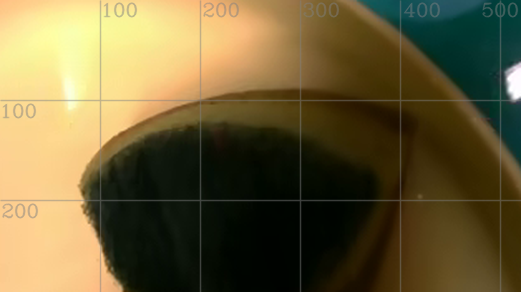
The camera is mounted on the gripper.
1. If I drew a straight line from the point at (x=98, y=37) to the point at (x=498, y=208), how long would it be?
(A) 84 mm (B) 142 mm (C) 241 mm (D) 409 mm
(A) 84 mm
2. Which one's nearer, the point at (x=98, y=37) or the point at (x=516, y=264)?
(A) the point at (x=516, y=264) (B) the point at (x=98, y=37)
(A) the point at (x=516, y=264)
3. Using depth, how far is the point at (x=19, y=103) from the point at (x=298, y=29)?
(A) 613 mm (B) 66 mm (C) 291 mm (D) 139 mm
(B) 66 mm
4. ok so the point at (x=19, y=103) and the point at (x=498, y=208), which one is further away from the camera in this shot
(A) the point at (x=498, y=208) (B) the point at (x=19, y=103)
(B) the point at (x=19, y=103)
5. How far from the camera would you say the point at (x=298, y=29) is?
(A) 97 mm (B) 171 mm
(A) 97 mm
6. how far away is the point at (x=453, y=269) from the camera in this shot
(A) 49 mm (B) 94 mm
(B) 94 mm
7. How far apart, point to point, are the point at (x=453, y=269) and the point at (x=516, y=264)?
10 mm
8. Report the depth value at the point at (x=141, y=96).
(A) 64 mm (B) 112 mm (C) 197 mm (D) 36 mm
(B) 112 mm
